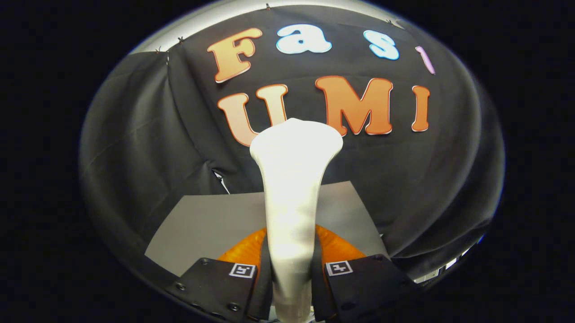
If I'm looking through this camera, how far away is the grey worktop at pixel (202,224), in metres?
0.238 m.
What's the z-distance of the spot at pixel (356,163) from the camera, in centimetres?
I'd estimate 68.1 cm.
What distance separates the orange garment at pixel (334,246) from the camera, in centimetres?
9.1 cm, roughly.
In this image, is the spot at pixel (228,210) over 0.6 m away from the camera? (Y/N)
N
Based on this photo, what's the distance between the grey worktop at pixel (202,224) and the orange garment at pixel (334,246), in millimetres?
Around 278 mm, point to point.
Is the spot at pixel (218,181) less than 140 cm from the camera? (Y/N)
Y
